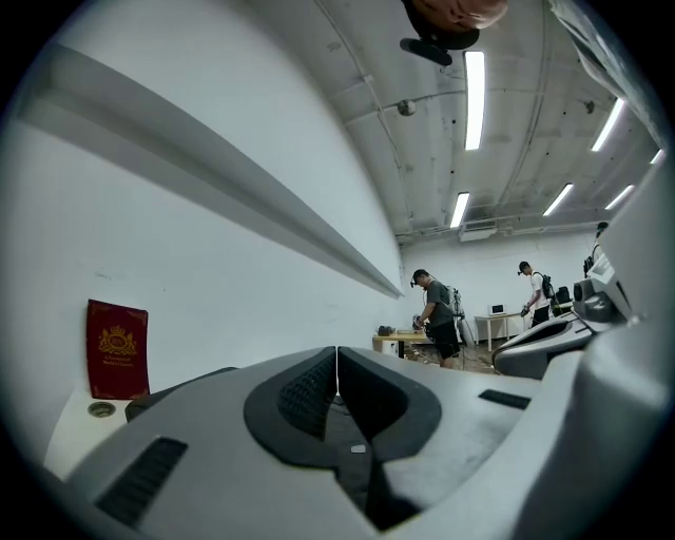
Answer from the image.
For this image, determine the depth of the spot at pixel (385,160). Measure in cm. That's 199 centimeters.
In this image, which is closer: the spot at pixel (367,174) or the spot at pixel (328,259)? That would be the spot at pixel (328,259).
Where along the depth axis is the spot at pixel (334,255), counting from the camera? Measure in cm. About 117 centimeters.
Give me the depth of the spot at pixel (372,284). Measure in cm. It's 191 centimeters away.
